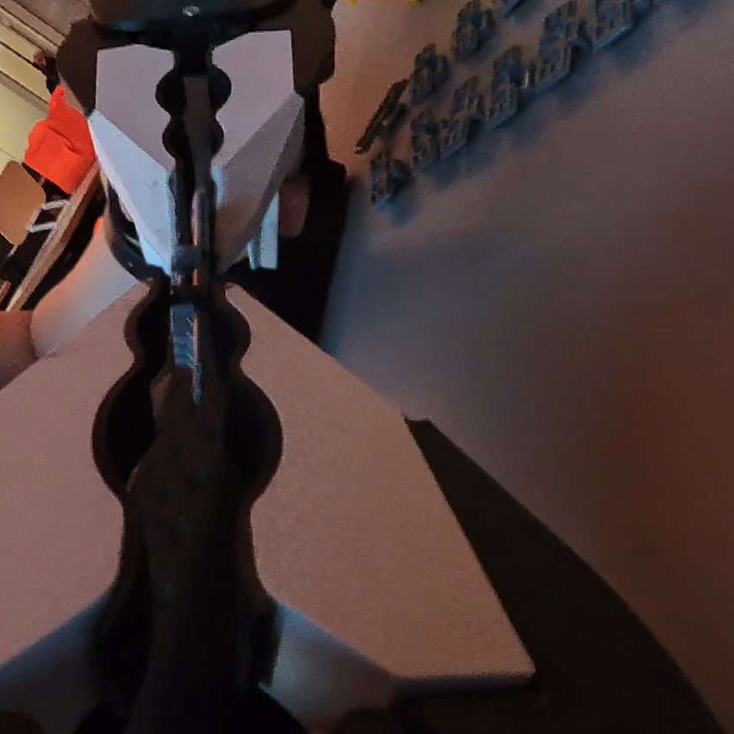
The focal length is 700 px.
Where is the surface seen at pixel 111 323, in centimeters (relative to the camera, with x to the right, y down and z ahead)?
(-4.3, -0.7, 10.9)

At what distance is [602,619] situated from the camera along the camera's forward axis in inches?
3.07

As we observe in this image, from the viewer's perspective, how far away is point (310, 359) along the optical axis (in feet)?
0.36

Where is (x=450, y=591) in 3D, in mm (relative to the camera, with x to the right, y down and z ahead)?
(7, 23, 77)

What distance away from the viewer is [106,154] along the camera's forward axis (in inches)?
7.02

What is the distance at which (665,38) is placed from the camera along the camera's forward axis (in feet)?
0.69

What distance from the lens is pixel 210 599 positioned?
0.21 m

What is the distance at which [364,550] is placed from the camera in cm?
7.9

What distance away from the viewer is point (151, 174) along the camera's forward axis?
0.548ft

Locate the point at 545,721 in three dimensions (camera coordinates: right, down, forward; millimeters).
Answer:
(14, 31, 68)

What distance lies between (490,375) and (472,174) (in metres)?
0.09

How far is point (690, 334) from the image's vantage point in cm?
15.6

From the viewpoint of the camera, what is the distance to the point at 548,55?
239 mm
